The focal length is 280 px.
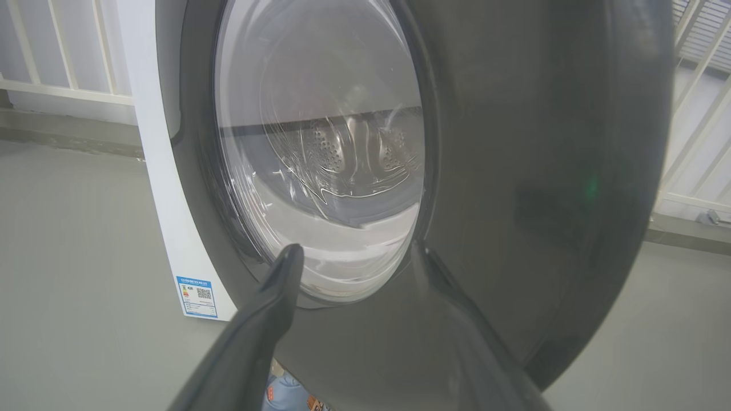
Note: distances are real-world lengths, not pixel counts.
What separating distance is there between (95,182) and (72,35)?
2.019 ft

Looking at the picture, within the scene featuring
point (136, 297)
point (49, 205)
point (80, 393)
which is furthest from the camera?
point (49, 205)

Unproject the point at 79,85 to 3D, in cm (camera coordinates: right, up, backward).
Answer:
(-123.7, 58.7, -115.4)

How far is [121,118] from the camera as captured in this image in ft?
4.372

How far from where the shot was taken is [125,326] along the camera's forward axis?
1.914ft

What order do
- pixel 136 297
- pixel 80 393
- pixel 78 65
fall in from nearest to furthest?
pixel 80 393, pixel 136 297, pixel 78 65

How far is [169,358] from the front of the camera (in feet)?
1.781

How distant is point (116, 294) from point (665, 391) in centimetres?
135.2

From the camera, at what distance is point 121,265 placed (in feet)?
2.372

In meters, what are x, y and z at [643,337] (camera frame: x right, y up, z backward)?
(0.825, -0.348, -0.791)

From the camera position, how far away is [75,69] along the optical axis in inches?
43.99

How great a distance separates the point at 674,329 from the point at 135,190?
1.924 meters

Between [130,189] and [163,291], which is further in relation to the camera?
[130,189]

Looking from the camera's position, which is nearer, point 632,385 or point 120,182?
point 632,385

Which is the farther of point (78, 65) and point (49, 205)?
point (78, 65)

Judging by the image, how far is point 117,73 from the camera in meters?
1.137

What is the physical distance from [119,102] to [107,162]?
0.274 metres

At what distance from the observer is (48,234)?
2.540 feet

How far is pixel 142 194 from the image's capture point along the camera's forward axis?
102.6cm

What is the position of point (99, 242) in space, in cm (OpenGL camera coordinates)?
(-76.2, -6.5, -78.2)

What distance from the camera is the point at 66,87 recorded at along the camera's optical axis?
115.4 cm

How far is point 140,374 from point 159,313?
14.6 cm

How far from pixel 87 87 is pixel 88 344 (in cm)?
122.6
